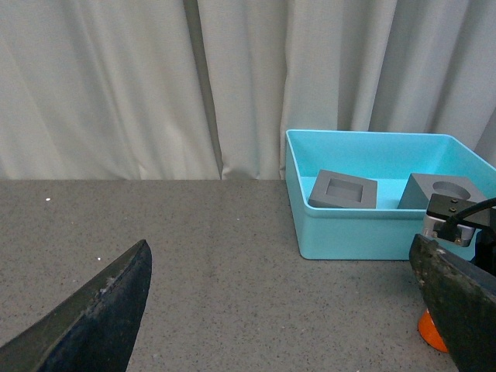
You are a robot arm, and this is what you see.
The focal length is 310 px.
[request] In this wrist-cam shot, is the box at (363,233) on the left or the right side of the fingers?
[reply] Right.
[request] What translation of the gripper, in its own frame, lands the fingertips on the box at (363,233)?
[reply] Right: 146 mm, down: 190 mm, forward: 251 mm.
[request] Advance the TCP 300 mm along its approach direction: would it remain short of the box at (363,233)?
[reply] No.
